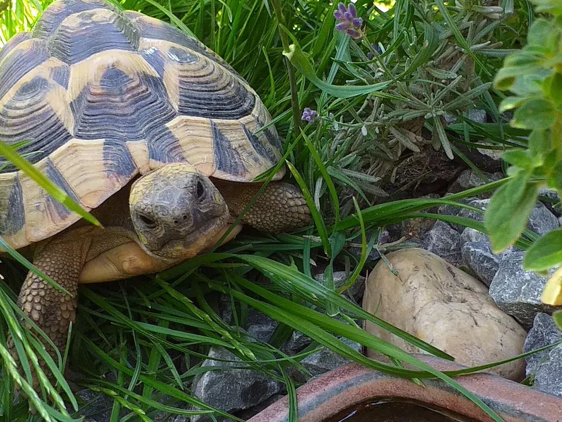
Compute the depth of the surface at (92, 36) in camera coordinates. Give it in inches. Leave out the unit.
15.6
From where this photo was taken, how far away is the tortoise shell in inches? Leave out the unit.
14.8
Please determine how far apart the tortoise shell seen at (102, 116) and the pale rock seen at (443, 312) are. Give it in inches. Leave out the unit.
5.9
What is the depth value of the pale rock in inches? Leave out the unit.
13.9
